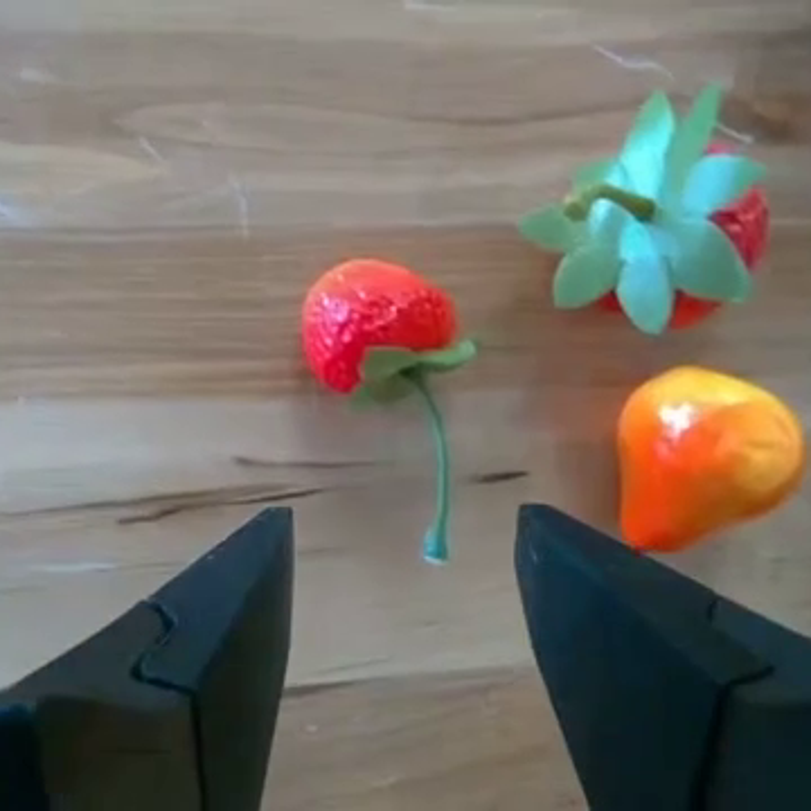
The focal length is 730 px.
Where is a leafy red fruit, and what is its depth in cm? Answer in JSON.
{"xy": [656, 226], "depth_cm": 12.3}
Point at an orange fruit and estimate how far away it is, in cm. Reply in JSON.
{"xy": [708, 458], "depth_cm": 12.4}
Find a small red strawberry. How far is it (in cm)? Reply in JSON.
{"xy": [370, 323], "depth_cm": 12.5}
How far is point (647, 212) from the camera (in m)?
0.12
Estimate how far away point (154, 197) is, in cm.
13.5
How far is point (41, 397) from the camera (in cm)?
13.2
